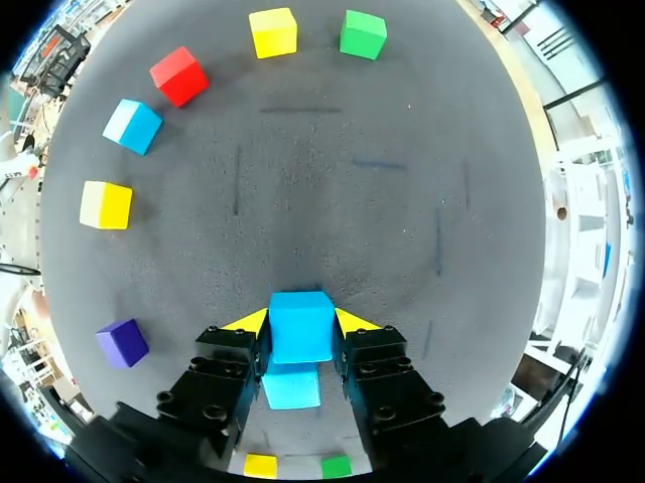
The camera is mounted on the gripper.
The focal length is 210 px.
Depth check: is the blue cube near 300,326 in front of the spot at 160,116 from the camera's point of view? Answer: yes
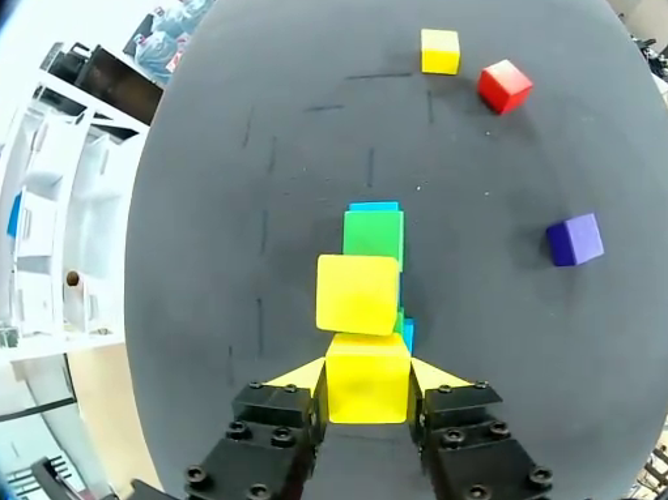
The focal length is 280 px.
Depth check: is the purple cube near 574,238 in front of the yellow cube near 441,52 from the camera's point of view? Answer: yes
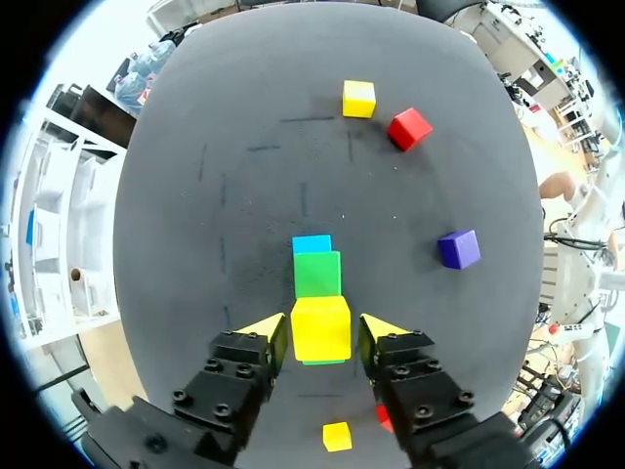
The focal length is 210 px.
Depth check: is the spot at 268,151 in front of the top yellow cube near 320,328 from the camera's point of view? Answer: no
